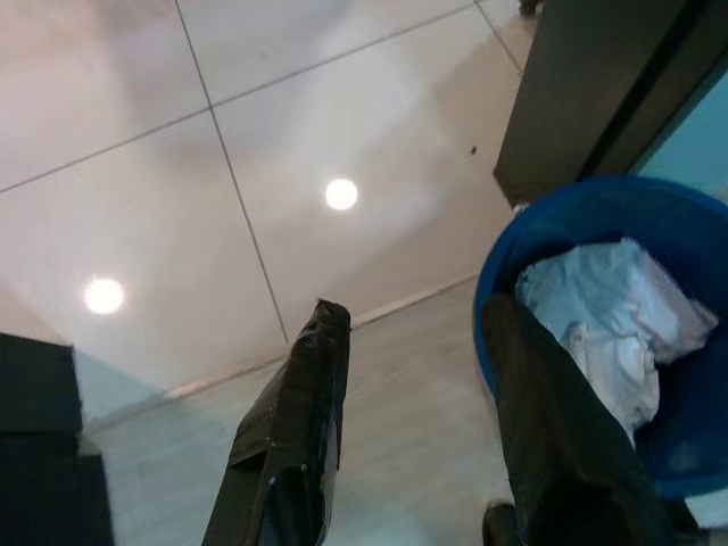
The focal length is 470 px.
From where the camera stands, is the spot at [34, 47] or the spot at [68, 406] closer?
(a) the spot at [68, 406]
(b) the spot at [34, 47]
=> a
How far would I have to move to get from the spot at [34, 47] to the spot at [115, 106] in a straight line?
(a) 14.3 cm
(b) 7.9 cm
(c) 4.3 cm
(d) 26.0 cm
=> d
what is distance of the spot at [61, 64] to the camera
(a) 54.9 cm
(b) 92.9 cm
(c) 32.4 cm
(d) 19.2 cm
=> b
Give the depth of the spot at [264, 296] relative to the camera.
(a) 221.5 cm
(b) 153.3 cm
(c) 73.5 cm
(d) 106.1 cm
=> c
